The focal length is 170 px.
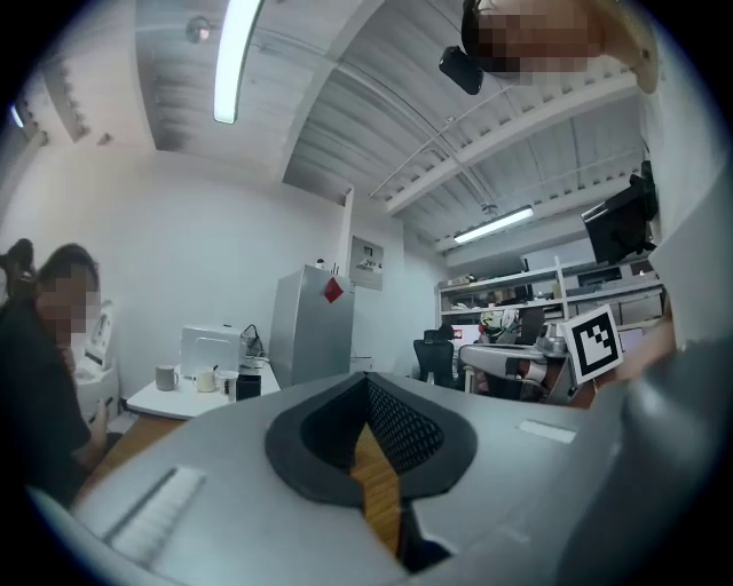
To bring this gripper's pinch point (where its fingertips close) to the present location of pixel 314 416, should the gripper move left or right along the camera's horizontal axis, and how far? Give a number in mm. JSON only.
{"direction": "left", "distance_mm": 30}

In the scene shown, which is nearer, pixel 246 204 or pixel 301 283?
pixel 301 283

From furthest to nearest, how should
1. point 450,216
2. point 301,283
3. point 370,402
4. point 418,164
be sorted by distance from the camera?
point 450,216 → point 418,164 → point 301,283 → point 370,402

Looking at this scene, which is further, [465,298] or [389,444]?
[465,298]

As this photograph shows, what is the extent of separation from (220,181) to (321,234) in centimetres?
135.7

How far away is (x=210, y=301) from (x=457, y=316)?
144.84 inches

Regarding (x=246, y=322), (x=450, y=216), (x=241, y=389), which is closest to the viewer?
(x=241, y=389)

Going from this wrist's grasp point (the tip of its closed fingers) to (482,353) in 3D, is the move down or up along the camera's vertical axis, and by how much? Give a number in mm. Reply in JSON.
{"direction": "down", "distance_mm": 26}

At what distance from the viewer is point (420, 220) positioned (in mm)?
2961

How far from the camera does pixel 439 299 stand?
3.24 metres

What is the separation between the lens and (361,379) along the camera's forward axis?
0.321 ft

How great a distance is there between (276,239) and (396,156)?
1688 millimetres

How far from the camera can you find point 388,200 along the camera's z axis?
8.199ft

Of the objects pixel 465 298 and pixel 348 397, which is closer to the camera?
pixel 348 397

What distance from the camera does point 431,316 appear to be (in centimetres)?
306.4

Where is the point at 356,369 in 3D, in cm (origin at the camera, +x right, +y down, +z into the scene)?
(-11.0, 83.2, 175.0)

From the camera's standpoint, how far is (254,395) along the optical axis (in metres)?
0.50

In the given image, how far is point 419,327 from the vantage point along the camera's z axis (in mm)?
2802

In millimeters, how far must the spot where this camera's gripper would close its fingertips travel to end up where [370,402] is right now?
22

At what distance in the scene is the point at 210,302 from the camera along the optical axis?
1.26 meters

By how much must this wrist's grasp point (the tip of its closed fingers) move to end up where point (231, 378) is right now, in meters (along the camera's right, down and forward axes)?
(-0.568, 0.308, 0.455)

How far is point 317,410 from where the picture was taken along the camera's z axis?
6.5 centimetres

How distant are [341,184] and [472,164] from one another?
169.1cm

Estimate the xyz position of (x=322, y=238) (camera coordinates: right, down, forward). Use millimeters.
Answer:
(-557, -660, 2069)

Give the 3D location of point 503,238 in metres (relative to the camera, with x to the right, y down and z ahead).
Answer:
(2.737, -1.064, 2.872)

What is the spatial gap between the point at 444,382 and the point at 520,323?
1.05 metres

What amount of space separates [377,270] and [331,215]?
0.98m
